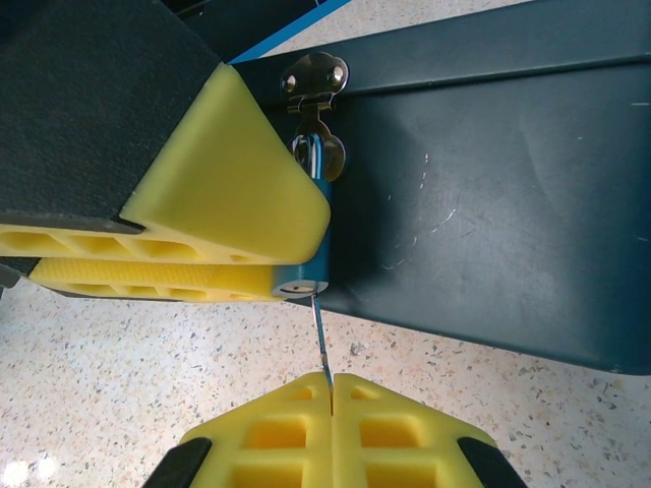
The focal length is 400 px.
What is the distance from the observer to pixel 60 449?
245 mm

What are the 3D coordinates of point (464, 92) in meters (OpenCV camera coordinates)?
(0.031, -0.036, 0.090)

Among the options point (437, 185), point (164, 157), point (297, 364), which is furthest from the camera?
point (297, 364)

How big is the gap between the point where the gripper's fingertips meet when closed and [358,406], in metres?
0.02

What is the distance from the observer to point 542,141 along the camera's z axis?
81 millimetres

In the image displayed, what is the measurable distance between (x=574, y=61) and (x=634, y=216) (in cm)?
3.2

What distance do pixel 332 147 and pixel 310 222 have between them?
0.03m

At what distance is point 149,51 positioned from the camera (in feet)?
0.23

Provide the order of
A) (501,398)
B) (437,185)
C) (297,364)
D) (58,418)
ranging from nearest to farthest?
(437,185) → (501,398) → (297,364) → (58,418)

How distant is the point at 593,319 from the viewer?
75 mm

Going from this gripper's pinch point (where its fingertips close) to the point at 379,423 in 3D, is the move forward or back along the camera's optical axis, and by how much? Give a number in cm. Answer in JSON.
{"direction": "back", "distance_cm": 2.1}

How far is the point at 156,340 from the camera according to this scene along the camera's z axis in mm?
274

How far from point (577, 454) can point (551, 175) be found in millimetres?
127

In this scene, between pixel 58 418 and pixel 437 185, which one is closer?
pixel 437 185

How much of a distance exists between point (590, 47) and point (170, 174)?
0.08 m

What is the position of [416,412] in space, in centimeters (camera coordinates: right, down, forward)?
(1.6, 3.0, 7.2)

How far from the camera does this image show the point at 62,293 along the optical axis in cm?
11.3

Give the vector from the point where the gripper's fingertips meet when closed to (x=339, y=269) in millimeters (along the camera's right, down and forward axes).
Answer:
(2, -29, 14)

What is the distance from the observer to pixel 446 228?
0.09 metres

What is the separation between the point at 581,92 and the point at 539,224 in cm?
2.7

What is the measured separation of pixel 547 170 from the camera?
8.1cm

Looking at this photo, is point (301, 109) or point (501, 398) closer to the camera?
point (301, 109)

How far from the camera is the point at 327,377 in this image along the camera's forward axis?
0.289 ft

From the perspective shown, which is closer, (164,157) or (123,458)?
(164,157)

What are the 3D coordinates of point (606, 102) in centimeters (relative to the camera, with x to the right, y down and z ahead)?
(5.4, -2.8, 7.5)

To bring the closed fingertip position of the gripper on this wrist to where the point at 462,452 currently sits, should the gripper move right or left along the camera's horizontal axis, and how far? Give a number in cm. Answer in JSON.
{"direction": "right", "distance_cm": 1.9}

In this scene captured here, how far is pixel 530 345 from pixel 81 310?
1.147ft
